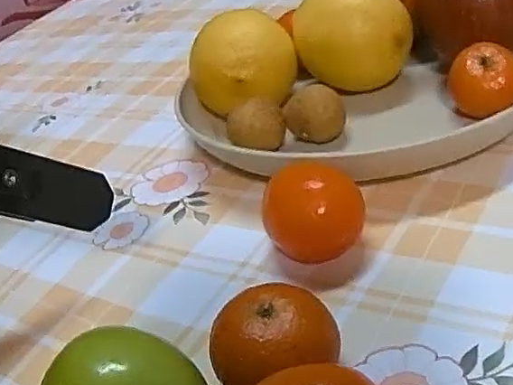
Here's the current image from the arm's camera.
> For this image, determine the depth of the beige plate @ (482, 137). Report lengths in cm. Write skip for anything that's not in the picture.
25.9 cm.
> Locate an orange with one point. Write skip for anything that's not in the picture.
(312, 212)
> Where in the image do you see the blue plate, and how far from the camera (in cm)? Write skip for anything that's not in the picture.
skip
